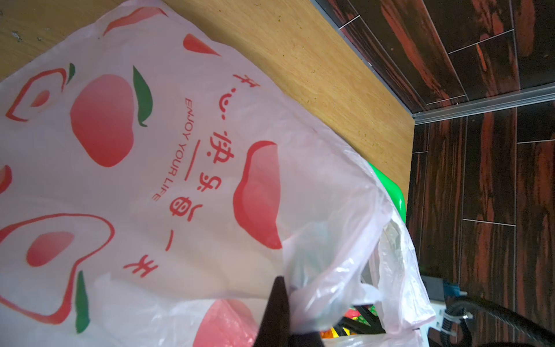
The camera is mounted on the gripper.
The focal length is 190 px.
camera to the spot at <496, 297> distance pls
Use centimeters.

Approximately 53.0 cm.

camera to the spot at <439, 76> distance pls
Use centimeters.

Approximately 57.3 cm.

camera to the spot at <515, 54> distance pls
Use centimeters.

Approximately 46.1 cm.

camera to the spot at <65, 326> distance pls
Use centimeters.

Approximately 14.5 cm.

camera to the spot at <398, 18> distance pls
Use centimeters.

Approximately 43.4 cm.

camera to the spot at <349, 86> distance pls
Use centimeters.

Approximately 49.1 cm.

